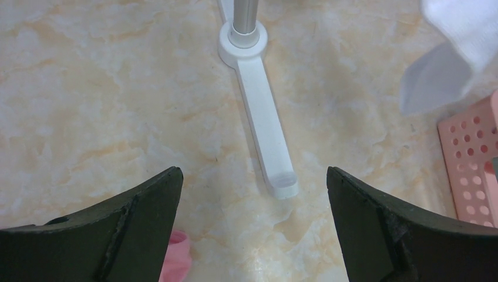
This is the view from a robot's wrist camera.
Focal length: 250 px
<question>In gripper-forward terms, how far away is the pink basket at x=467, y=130 from the tips in cm?</question>
<answer>Roughly 9.6 cm.</answer>
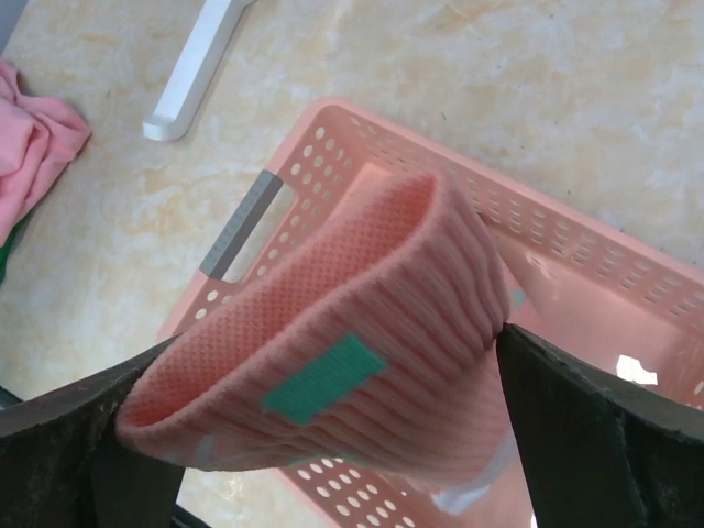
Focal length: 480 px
<question>In gripper-forward terms, how far away is the basket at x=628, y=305 from the tips in cm?</question>
<answer>Roughly 9.4 cm.</answer>
